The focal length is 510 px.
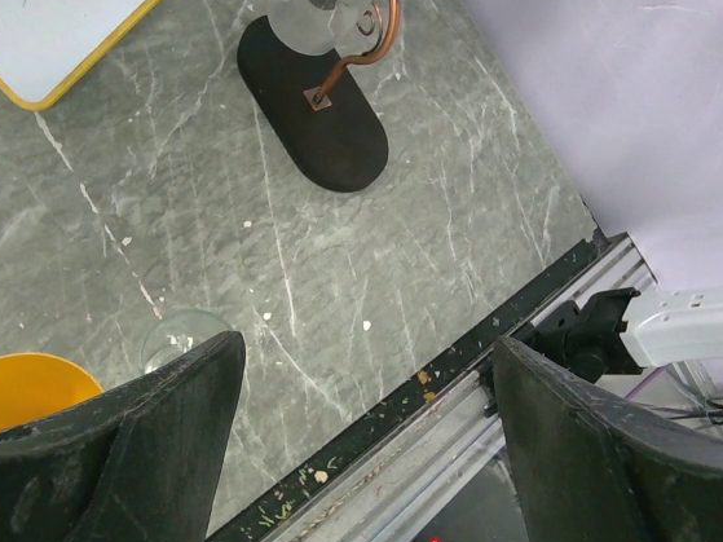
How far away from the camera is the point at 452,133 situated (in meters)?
0.670

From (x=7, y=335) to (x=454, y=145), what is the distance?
52.7cm

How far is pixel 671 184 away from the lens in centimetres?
68.9

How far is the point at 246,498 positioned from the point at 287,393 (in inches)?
3.79

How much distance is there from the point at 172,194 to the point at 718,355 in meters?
0.511

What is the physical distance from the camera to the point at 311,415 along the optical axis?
480mm

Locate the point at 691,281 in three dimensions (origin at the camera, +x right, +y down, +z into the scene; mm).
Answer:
(491, 15, 737)

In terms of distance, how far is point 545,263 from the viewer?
2.235ft

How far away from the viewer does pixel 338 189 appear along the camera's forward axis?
55.7cm

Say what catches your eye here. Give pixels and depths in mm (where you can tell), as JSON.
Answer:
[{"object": "clear glass", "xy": [180, 339]}, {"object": "metal rail", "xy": [477, 395], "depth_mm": 570}]

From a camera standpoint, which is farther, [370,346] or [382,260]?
[382,260]

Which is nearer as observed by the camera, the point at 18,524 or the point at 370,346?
the point at 18,524

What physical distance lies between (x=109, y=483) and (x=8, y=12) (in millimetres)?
480

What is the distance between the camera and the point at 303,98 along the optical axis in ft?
1.826

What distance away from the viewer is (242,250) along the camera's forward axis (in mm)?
496

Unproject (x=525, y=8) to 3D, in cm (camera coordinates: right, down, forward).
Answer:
(23.8, -38.0, 73.1)

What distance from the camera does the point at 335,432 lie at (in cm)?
48.4

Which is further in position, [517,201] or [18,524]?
[517,201]
